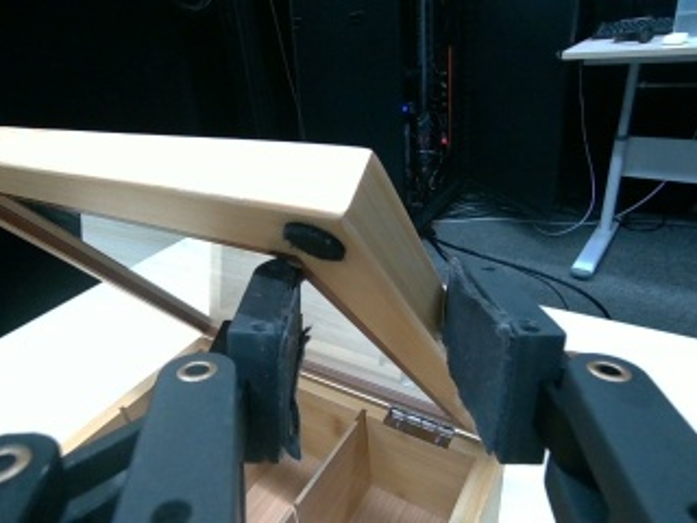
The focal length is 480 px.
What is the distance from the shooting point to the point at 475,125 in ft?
6.89

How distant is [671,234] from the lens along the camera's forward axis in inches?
70.43

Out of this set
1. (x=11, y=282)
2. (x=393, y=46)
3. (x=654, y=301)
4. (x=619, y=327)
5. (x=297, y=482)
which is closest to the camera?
(x=297, y=482)

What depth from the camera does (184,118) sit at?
57.59 inches

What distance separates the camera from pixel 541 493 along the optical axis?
11.96 inches

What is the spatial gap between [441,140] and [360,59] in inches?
22.18

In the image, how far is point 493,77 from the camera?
195.2cm

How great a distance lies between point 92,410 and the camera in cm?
40.6

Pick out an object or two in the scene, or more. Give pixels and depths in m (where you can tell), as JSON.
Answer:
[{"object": "lid", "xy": [142, 181]}, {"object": "metal hinge", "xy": [421, 426], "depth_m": 0.263}]

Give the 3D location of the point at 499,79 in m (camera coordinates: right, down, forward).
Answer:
(0.612, -0.738, 1.936)

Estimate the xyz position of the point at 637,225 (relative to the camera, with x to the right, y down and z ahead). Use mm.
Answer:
(1120, -140, 1870)

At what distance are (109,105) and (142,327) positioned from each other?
3.276 ft

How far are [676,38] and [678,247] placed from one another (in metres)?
0.77

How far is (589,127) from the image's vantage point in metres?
1.88

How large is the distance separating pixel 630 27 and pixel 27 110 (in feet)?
5.44

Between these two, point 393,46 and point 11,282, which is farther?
point 393,46

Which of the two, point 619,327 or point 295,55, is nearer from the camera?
point 619,327

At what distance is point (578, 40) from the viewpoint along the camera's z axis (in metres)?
1.71
